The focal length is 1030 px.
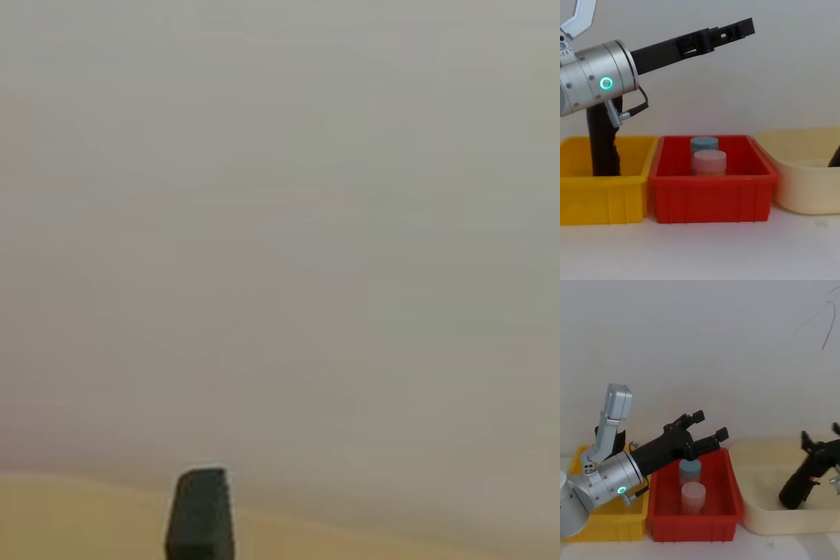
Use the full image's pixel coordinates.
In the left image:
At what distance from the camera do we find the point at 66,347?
420 mm

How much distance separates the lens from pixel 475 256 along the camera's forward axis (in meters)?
0.359

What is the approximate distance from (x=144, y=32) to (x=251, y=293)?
0.336 feet

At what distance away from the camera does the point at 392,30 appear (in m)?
0.338

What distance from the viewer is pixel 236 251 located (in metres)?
0.386

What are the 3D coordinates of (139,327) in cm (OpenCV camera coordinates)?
(-5.4, 1.8, 40.9)

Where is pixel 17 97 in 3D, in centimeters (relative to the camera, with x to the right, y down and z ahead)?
(-9.6, -6.7, 38.5)

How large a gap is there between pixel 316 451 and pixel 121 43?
0.172m

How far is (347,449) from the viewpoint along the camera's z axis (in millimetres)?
403

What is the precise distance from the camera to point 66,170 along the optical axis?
0.391 meters

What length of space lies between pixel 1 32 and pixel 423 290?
0.585 ft

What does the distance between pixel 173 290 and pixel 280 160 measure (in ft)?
0.228

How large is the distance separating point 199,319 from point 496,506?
13.6 cm

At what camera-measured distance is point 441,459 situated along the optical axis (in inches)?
15.47

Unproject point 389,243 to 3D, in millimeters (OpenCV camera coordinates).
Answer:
(40, -13, 367)

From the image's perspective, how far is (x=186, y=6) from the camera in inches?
13.95

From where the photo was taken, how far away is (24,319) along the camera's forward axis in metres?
0.420

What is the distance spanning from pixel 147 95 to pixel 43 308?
101 mm
